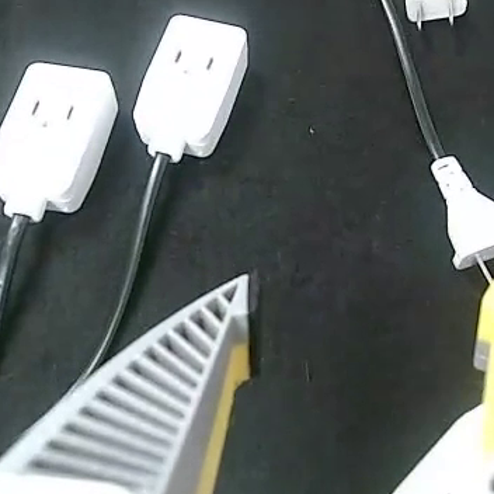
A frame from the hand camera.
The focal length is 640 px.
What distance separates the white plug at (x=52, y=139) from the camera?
around 21.0 cm
